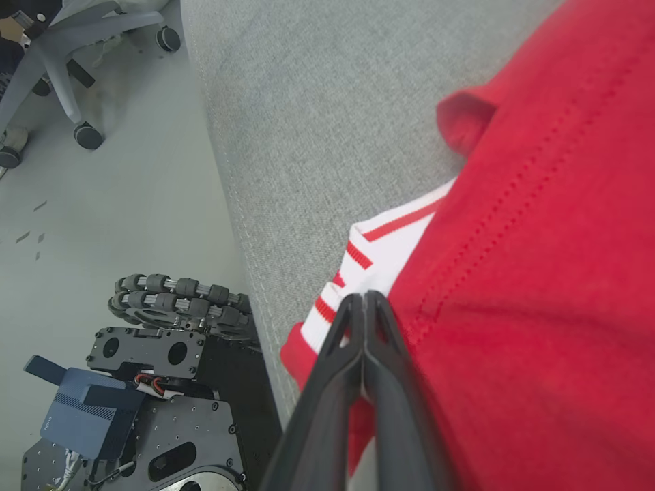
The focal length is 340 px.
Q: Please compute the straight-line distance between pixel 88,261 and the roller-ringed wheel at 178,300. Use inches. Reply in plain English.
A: A straight line from pixel 88,261 to the roller-ringed wheel at 178,300 would be 21.4 in long.
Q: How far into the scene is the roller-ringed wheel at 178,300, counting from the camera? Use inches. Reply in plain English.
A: Seen from the camera, the roller-ringed wheel at 178,300 lies at a depth of 14.5 in.
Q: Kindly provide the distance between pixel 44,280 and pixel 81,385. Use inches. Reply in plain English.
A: Pixel 44,280 and pixel 81,385 sit about 22.2 in from each other.
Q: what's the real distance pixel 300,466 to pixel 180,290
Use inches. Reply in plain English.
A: A string stretched from pixel 300,466 to pixel 180,290 would measure 13.8 in.
